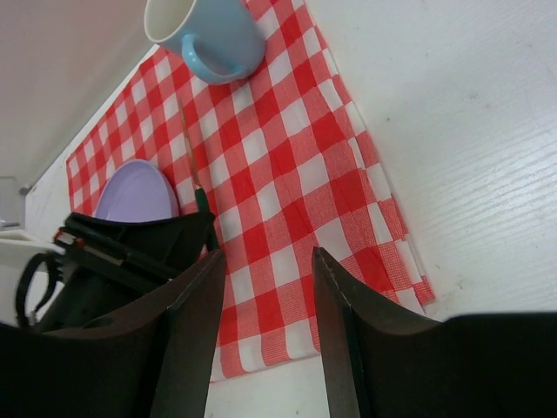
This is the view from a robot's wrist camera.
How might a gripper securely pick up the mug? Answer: Grasp it by the handle
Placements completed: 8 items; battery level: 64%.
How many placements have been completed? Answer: A total of 8 items have been placed.
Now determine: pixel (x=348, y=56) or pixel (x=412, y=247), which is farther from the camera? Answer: Pixel (x=348, y=56) is the more distant one.
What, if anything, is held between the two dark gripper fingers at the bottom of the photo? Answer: Nothing
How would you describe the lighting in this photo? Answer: The lighting is soft and rather dim, and the gripper fingers appear very dark.
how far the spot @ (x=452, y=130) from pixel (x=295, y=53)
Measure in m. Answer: Estimated: 0.175 m.
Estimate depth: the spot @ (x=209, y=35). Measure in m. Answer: About 0.303 m from the camera.
